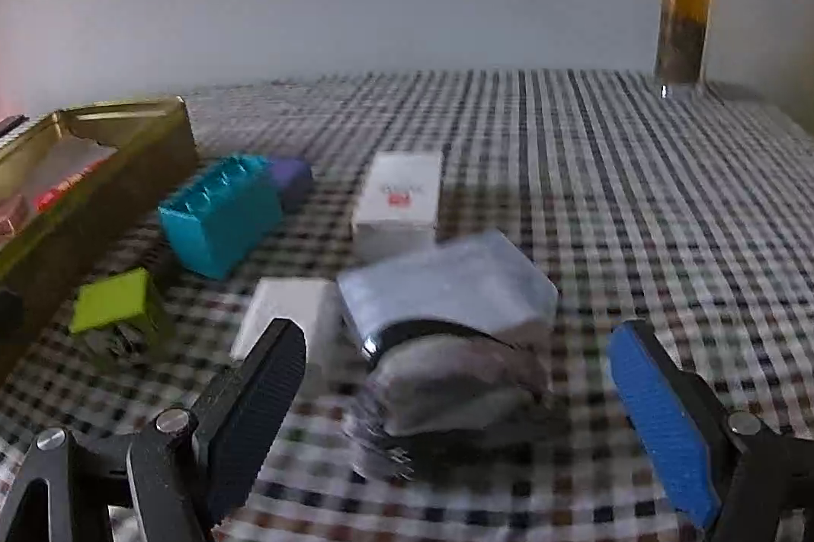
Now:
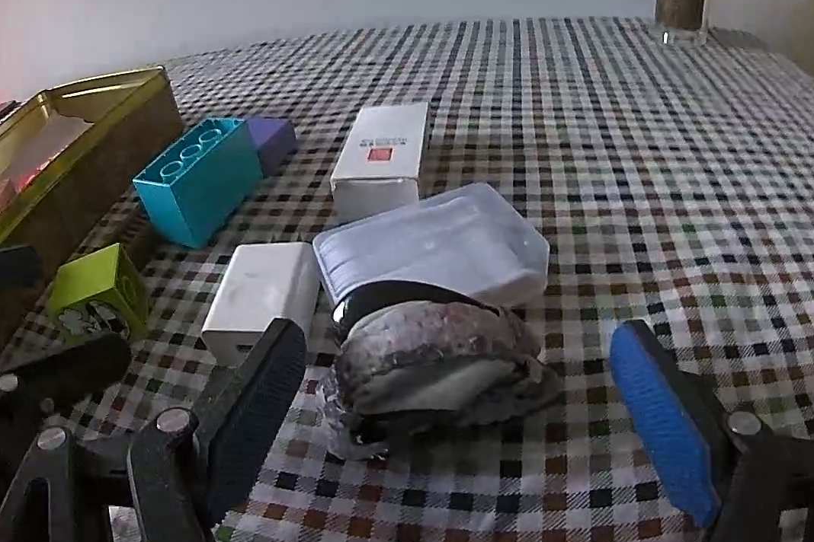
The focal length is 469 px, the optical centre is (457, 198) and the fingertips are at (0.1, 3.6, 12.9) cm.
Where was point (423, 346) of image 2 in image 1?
[451, 377]
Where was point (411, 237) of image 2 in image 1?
[429, 278]
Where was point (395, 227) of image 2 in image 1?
[414, 269]
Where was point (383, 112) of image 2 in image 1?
[400, 159]
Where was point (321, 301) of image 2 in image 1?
[344, 335]
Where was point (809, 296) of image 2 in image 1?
[793, 336]
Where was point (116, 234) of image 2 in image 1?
[137, 260]
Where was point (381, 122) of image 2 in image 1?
[398, 169]
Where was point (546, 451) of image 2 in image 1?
[553, 473]
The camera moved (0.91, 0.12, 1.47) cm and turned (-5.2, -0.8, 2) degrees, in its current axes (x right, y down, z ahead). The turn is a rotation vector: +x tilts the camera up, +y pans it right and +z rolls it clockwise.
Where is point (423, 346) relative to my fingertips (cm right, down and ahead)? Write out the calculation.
In image 1: (451, 377)
Lens distortion: small
Corrected for the turn = (451, 377) rotated by (5.2, 0.8, -2) degrees = (463, 330)
Disparity in x = 463 − 423 = 40 px
Pixels from centre = 463 − 457 = 6 px
Depth = (focal length × move right − pixels from centre × move ahead) / disparity = (469 × 0.91 − 6 × 1.47) / 40 = (426.79 − 8.82) / 40 = 417.97 / 40 = 10.4 cm
Right of the camera = (x − centre x) × depth / focal length = (423 − 457) × 10.4 / 469 = -0.8 cm
Down from the camera = (y − centre y) × depth / focal length = (346 − 198) × 10.4 / 469 = 3.3 cm
Offset = (right, down, depth) − fingertips = (-0.8, 3.3, 10.4) − (0.1, 3.6, 12.9) = (-0.9, -0.3, -2.5) cm
If I closed now, would that point be between the fingertips? yes
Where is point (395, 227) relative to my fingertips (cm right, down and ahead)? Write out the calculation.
In image 1: (414, 269)
Lens distortion: small
Corrected for the turn = (414, 269) rotated by (5.2, 0.8, -2) degrees = (423, 227)
Disparity in x = 423 − 395 = 28 px
Pixels from centre = 423 − 457 = -34 px
Depth = (focal length × move right − pixels from centre × move ahead) / disparity = (469 × 0.91 − (-34) × 1.47) / 28 = (426.79 − (-49.98)) / 28 = 476.77 / 28 = 17.0 cm
Right of the camera = (x − centre x) × depth / focal length = (395 − 457) × 17.0 / 469 = -2.2 cm
Down from the camera = (y − centre y) × depth / focal length = (227 − 198) × 17.0 / 469 = 1.1 cm
Offset = (right, down, depth) − fingertips = (-2.2, 1.1, 17.0) − (0.1, 3.6, 12.9) = (-2.3, -2.5, 4.1) cm
If I closed now, would that point be between the fingertips? no
